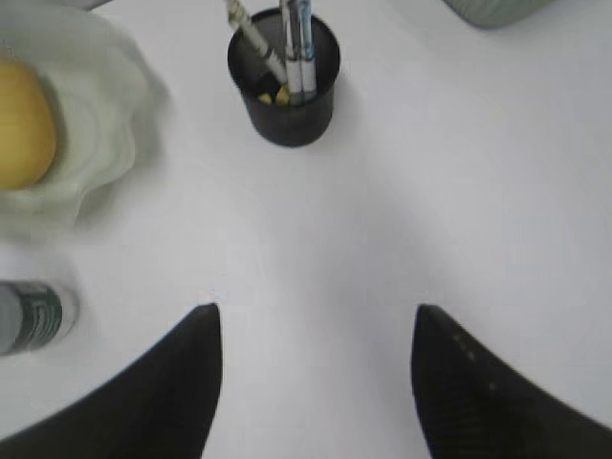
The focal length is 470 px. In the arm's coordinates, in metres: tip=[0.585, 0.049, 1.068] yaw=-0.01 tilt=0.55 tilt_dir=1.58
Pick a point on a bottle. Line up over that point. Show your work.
Bottle: pixel (39, 311)
Where the gripper would land: (313, 309)
Offset right in the picture: about -0.204 m
Offset up in the picture: about -0.003 m
Picture right, in the arm's axes = (cos(yaw), sin(yaw)) = (cos(-0.01), sin(-0.01)) = (1.000, -0.010)
Picture up, in the arm's axes = (-sin(yaw), cos(yaw)) = (0.010, 1.000)
Move = offset right * picture right + offset up * picture up = -0.204 * (1.000, -0.010) + (-0.003) * (0.010, 1.000) = (-0.204, -0.001) m
New position = tip + move = (0.585, 0.049) + (-0.204, -0.001) = (0.381, 0.048) m
Distance to move = sqrt((-0.204)^2 + (-0.001)^2) = 0.204 m
Lined up already (within 0.02 m)? 0.204 >= 0.02, so no
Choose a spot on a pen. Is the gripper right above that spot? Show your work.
Pen: pixel (239, 18)
Where the gripper would land: (313, 309)
Offset right in the picture: about -0.053 m
Offset up in the picture: about 0.197 m
Picture right, in the arm's axes = (cos(yaw), sin(yaw)) = (cos(-0.01), sin(-0.01)) = (1.000, -0.010)
Picture up, in the arm's axes = (-sin(yaw), cos(yaw)) = (0.010, 1.000)
Move = offset right * picture right + offset up * picture up = -0.053 * (1.000, -0.010) + 0.197 * (0.010, 1.000) = (-0.051, 0.198) m
New position = tip + move = (0.585, 0.049) + (-0.051, 0.198) = (0.534, 0.247) m
Distance to move = sqrt((-0.051)^2 + 0.198^2) = 0.204 m
Lined up (within 0.02 m)? 0.204 >= 0.02, so no
